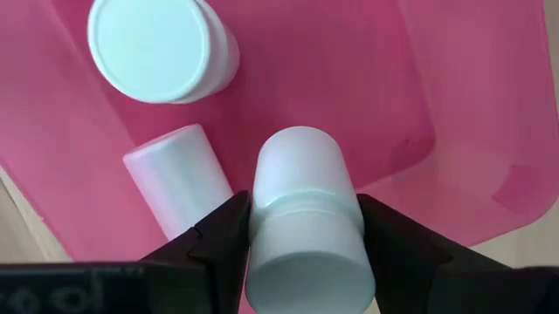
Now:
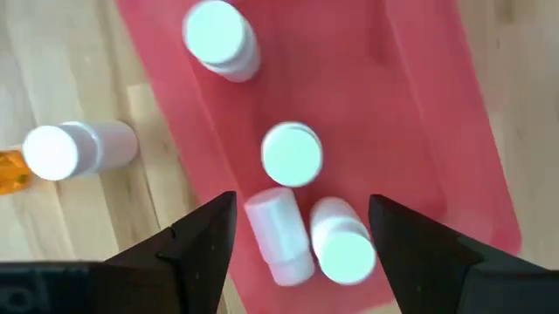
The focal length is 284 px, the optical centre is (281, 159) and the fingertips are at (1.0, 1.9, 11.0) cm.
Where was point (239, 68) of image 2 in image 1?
out of view
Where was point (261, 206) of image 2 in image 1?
[149, 155]
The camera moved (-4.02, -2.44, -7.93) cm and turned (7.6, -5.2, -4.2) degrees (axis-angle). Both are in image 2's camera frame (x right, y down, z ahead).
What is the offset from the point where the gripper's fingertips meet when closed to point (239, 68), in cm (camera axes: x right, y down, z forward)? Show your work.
In image 1: out of view, so can't triangulate
Estimated depth: about 18.6 cm
Right of the camera = (x - centre x) * depth / focal length = (239 - 281) * 18.6 / 284 = -2.8 cm
Down from the camera = (y - centre y) * depth / focal length = (68 - 159) * 18.6 / 284 = -6.0 cm
From the fingertips = (right, down, depth) - fingertips = (-2.8, -6.0, 18.6) - (1.0, 1.9, 11.0) = (-3.8, -7.9, 7.6) cm
Would the fingertips close on that exact spot? no
